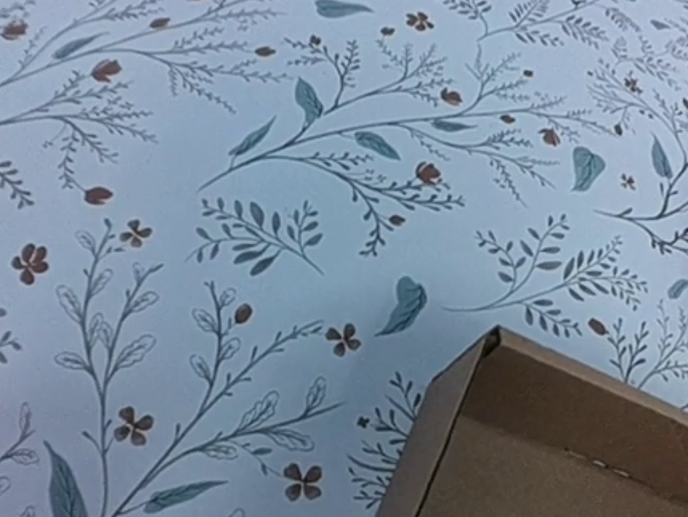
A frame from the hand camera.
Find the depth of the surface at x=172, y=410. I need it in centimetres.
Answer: ~18.1 centimetres.
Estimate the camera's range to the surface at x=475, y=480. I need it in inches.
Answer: ~7.0 inches.
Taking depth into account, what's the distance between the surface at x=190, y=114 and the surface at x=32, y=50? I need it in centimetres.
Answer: ~10.6 centimetres.
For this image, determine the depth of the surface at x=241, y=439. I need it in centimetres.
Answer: ~18.0 centimetres.
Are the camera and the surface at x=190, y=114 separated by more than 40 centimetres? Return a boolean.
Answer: False
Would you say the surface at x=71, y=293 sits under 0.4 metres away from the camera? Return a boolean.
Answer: True
